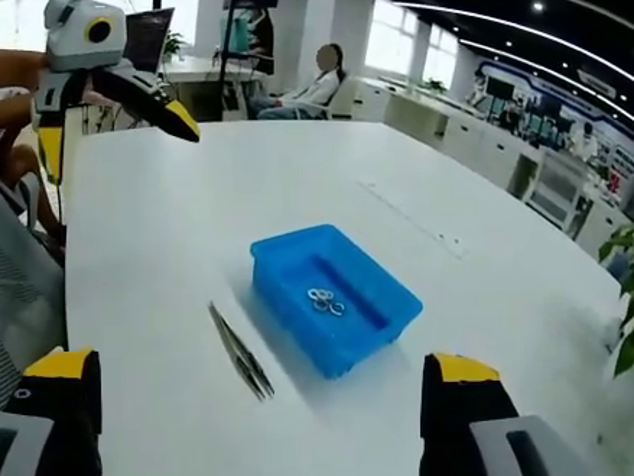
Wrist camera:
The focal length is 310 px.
Tell me how far into the scene the spot at pixel (510,185) sits, measured from the camera. Answer in a sentence. -> Its depth is about 216.1 cm.
So is the spot at pixel (244,387) further from the camera than 10 cm, would you say? -> Yep.
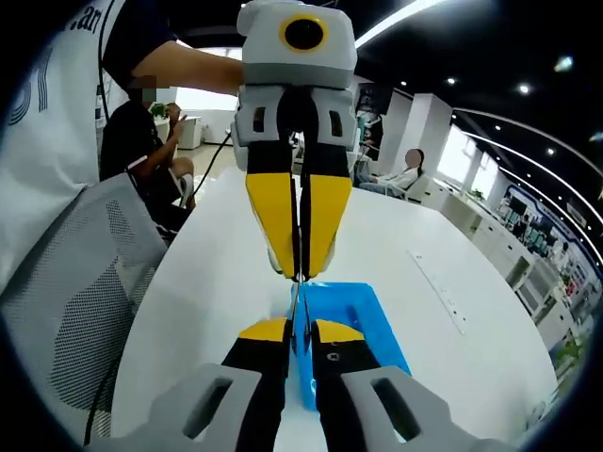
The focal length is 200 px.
Tell me how far into the scene the spot at pixel (420,147) sits, measured from the camera. Answer in a sentence. -> Its depth is about 331.1 cm.
So is the spot at pixel (413,125) further from the camera than 100 cm, would you say? -> Yep.
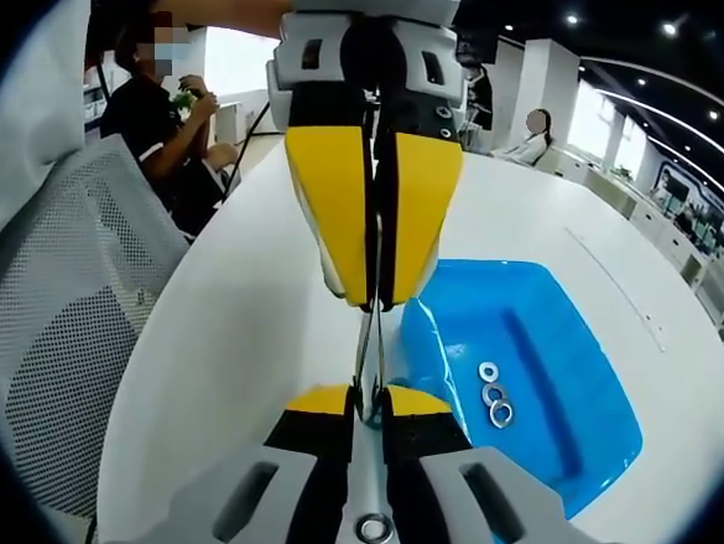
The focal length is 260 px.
Tell me how far into the scene the spot at pixel (465,252) sits, measured from the camera. Answer in a sentence. -> Its depth is about 27.6 cm.
So is the container at (555,376) further from the camera than 6.7 cm, would you say? -> Yep.
